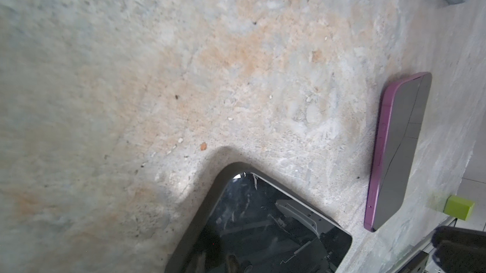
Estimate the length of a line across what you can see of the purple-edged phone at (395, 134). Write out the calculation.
True size ≈ 14.6 cm
Opposite edges: (373, 231), (409, 75)
Size in pixels = √((409 - 373)² + (231 - 75)²) = 160 px
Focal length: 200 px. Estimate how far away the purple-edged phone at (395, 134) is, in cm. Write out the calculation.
Distance from the camera = focal length × true size / size in pixels = 200 × 14.6 / 160 = 18.2 cm
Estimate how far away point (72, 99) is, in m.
0.066
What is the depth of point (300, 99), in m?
0.121
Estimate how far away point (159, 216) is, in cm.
9.2
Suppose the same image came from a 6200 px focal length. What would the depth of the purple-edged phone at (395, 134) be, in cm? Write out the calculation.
Distance from the camera = focal length × true size / size in pixels = 6200 × 14.6 / 160 = 565.8 cm
